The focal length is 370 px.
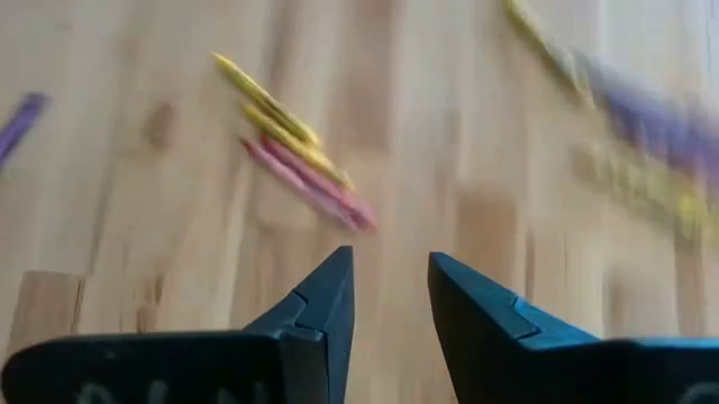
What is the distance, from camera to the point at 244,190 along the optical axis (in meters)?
0.232

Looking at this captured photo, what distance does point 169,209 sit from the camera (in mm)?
230

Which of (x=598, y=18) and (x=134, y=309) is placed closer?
(x=134, y=309)

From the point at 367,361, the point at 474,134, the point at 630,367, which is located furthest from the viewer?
the point at 474,134

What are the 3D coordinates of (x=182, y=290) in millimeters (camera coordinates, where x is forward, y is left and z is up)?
(222, 112, -53)

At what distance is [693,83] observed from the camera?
0.788 feet

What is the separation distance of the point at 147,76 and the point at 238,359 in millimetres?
269

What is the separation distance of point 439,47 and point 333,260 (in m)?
0.203

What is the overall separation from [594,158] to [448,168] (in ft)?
0.310

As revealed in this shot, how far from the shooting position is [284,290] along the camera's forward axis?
222mm

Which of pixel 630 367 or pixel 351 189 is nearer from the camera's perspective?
pixel 630 367

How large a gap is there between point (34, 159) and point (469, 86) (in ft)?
0.950

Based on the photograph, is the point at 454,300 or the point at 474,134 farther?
the point at 474,134

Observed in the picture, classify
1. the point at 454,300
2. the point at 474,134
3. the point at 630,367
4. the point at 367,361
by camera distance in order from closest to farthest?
1. the point at 630,367
2. the point at 454,300
3. the point at 367,361
4. the point at 474,134

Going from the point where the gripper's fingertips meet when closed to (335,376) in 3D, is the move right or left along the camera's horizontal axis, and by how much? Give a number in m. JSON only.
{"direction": "left", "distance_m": 0.017}

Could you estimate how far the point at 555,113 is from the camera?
238 millimetres

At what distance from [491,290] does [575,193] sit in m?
0.185

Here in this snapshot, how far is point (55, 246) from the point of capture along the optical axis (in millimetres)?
227

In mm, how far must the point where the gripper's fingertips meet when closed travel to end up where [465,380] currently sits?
38

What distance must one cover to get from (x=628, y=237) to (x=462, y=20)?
178 mm

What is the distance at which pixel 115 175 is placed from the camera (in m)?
0.234

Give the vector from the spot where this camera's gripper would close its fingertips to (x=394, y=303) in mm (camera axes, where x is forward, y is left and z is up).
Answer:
(111, -7, -42)

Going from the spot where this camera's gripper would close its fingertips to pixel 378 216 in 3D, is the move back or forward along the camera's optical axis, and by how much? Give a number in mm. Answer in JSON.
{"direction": "forward", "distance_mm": 119}

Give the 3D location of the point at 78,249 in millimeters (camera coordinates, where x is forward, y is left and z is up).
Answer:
(226, 181, -29)

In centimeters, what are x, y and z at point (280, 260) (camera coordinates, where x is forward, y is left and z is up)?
(22.5, 5.3, -3.6)

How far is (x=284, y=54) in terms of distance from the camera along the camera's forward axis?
24.7 cm

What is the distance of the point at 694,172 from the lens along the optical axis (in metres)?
0.230
